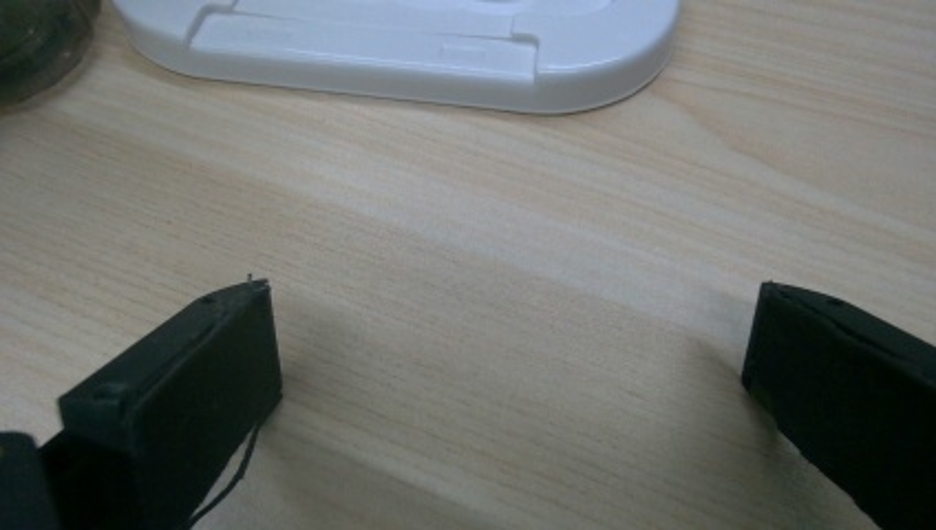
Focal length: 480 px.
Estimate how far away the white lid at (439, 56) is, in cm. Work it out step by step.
Actual size ≈ 14.5 cm
Edges: (149, 56), (667, 56)
Size in pixels = 667 - 149 = 518 px
Distance = focal length * actual size / size in pixels = 480 * 14.5 / 518 = 13.4 cm
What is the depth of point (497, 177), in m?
0.121
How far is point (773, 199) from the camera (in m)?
0.117
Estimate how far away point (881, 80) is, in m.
0.135
